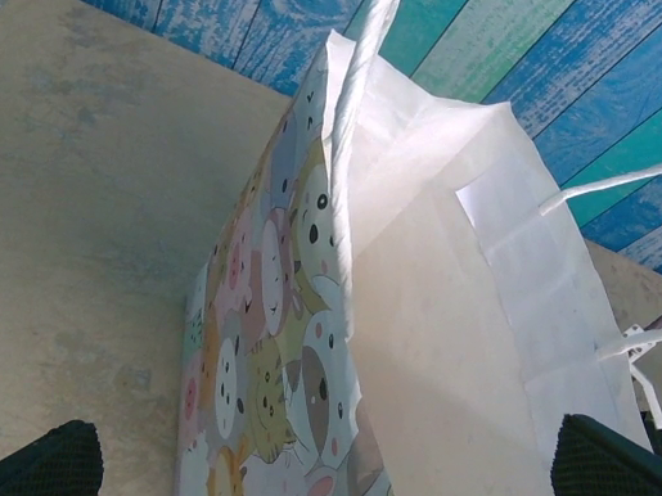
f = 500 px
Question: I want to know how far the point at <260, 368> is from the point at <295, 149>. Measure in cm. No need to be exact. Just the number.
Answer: 9

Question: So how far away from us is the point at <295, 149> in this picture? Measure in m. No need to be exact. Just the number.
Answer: 0.21

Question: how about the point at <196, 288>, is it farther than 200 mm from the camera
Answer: yes

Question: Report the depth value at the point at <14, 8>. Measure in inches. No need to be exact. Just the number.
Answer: 19

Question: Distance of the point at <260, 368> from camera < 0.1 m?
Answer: no

